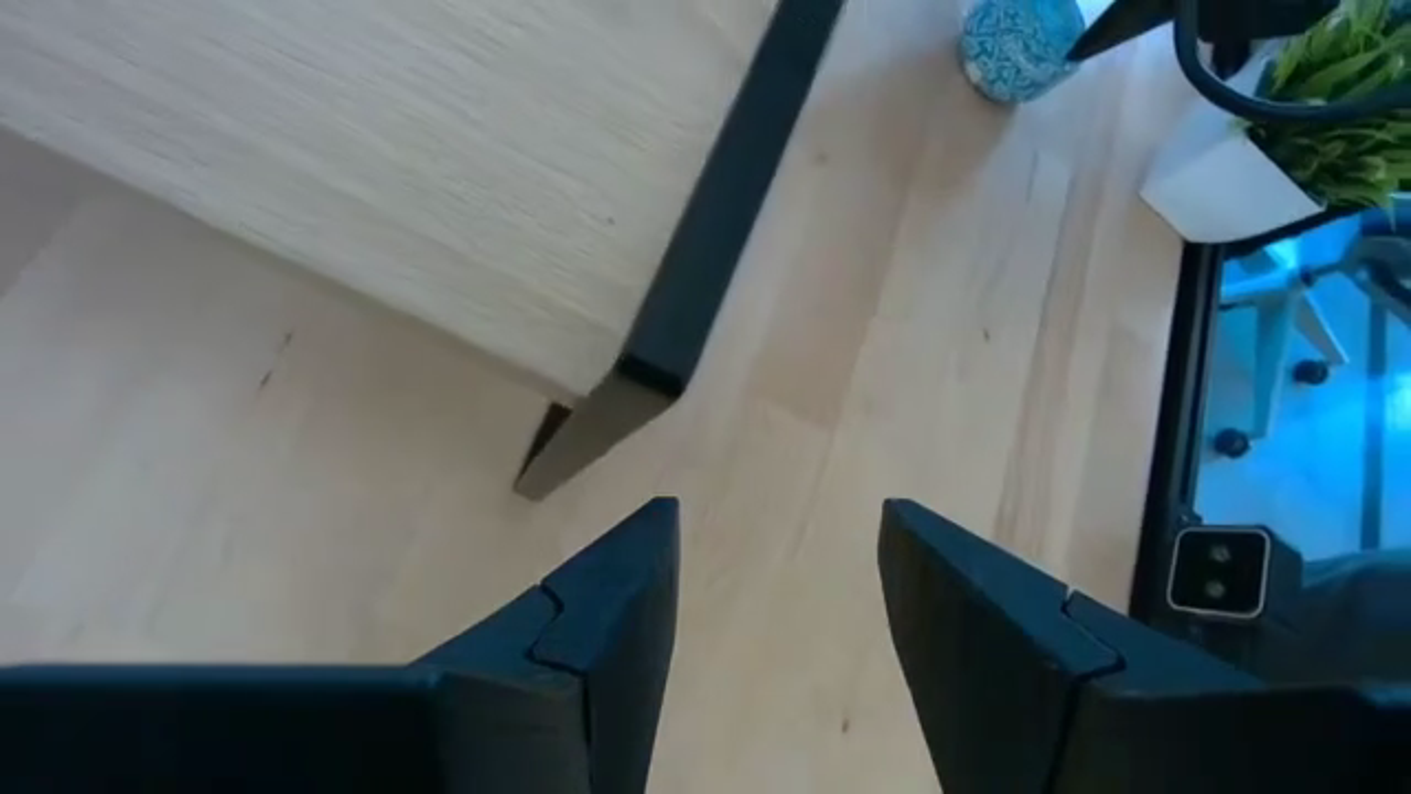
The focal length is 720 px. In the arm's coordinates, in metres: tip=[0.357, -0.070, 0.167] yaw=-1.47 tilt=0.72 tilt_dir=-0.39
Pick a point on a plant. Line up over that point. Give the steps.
Plant: pixel (1339, 62)
Where the gripper would land: (561, 573)
Offset right in the image ≈ 0.320 m
Offset up in the image ≈ 0.231 m
Image right, in the arm's axes = (cos(yaw), sin(yaw)) = (cos(-1.47), sin(-1.47)) = (0.101, -0.995)
Image up, in the arm's axes = (-sin(yaw), cos(yaw)) = (0.995, 0.101)
Move = offset right · image right + offset up · image up = 0.320 · (0.101, -0.995) + 0.231 · (0.995, 0.101) = (0.262, -0.295) m
Goal = tip + move = (0.357, -0.070) + (0.262, -0.295) = (0.619, -0.365) m
Distance to move = √(0.262² + (-0.295)²) = 0.395 m
Lined up before moving (within 0.02 m)? 0.395 ≥ 0.02, so no
